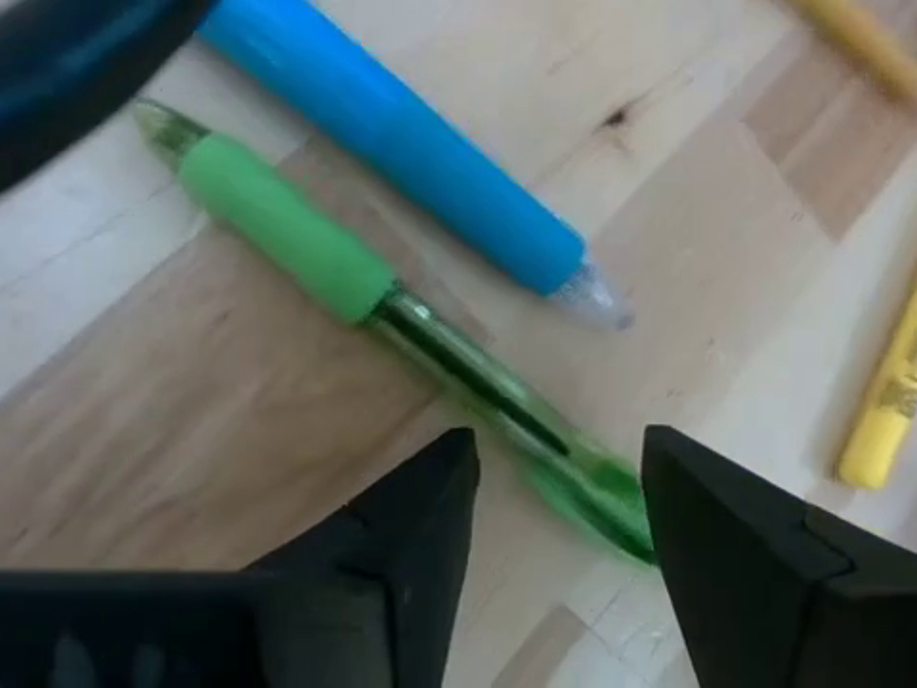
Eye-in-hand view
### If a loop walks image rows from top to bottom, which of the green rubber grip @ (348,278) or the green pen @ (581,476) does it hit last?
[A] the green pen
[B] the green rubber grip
A

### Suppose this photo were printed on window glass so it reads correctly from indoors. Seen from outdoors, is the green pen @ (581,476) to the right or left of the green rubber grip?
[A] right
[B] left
B

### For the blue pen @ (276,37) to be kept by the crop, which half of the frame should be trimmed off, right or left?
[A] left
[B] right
B

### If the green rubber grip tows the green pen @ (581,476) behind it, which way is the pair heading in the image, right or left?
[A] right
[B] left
B

